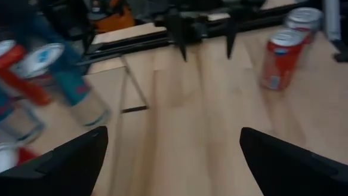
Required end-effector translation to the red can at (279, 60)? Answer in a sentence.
In the end effector's own frame, reaching the red can at (279, 60) takes a move of 9 in right, 0 in up and 11 in forward.
